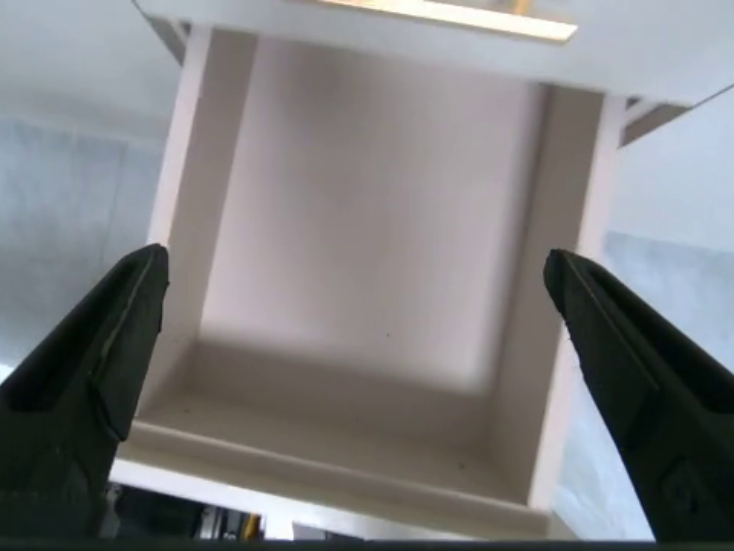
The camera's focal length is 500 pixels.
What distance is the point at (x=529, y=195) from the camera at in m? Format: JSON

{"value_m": 0.545}

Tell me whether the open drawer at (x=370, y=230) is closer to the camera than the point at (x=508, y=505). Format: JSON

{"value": false}

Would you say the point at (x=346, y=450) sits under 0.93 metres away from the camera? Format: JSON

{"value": true}

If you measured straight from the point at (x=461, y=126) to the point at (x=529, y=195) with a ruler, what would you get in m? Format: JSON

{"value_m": 0.110}

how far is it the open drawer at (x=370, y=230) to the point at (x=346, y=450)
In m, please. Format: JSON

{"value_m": 0.237}

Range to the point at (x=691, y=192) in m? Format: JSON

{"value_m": 0.640}

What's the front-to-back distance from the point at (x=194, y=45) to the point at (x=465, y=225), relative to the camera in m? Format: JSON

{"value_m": 0.161}

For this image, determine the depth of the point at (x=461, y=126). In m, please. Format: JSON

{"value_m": 0.573}

